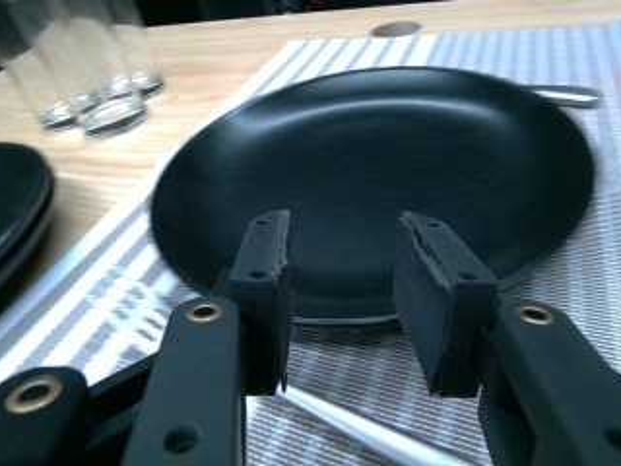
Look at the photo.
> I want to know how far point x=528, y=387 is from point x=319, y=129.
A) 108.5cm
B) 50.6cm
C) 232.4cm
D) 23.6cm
D) 23.6cm
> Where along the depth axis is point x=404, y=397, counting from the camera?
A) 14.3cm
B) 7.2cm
A) 14.3cm
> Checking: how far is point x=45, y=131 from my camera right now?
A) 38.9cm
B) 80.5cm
A) 38.9cm
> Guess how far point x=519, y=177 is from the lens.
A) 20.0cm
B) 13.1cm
A) 20.0cm
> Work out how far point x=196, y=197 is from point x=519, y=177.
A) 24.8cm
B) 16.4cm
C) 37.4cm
B) 16.4cm
